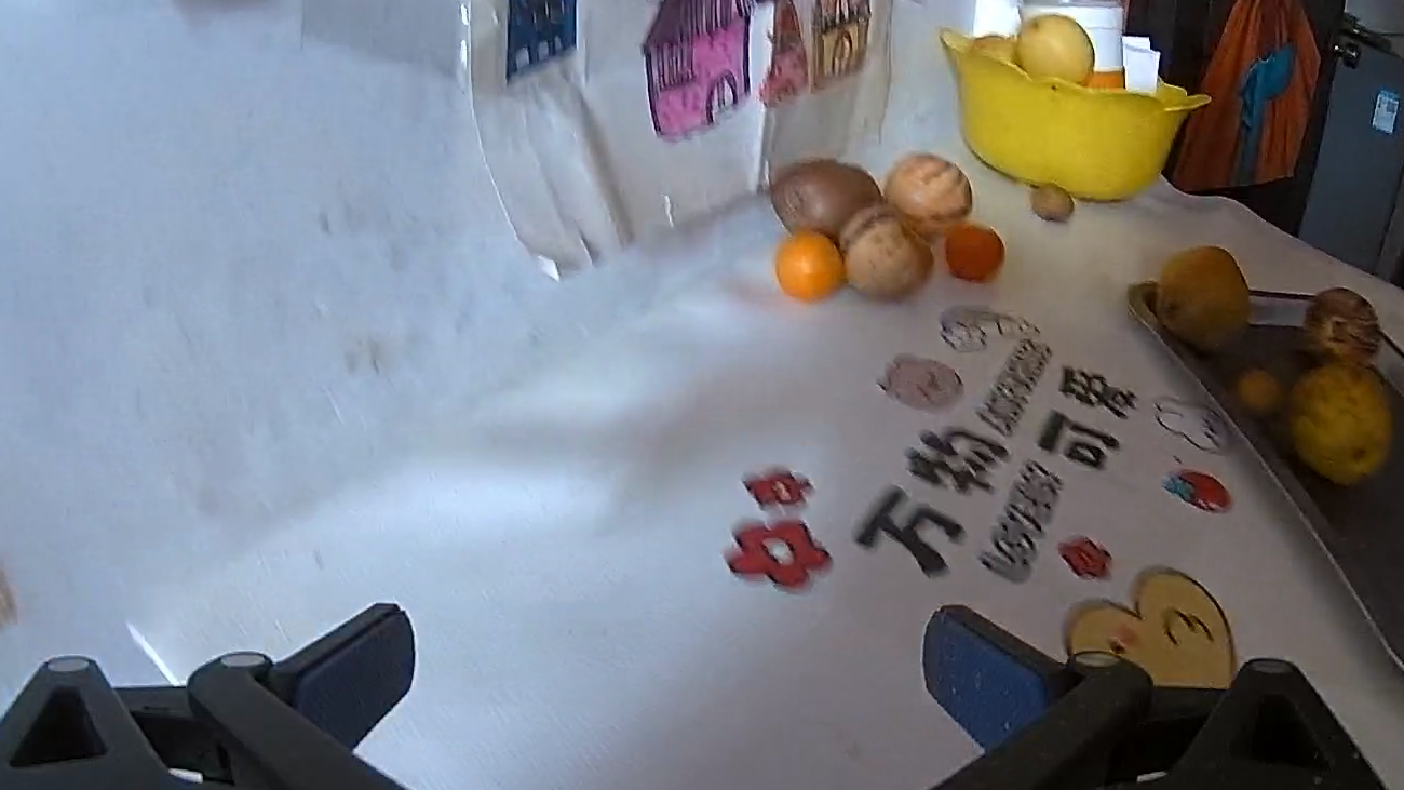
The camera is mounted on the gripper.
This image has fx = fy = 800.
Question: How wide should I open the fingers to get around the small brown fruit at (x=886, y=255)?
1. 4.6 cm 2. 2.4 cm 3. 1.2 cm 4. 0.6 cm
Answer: 1

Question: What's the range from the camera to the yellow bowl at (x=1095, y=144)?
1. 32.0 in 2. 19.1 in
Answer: 2

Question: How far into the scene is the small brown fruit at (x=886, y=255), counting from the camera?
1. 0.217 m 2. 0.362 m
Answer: 2

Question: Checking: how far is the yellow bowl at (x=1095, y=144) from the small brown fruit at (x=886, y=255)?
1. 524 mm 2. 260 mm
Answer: 2

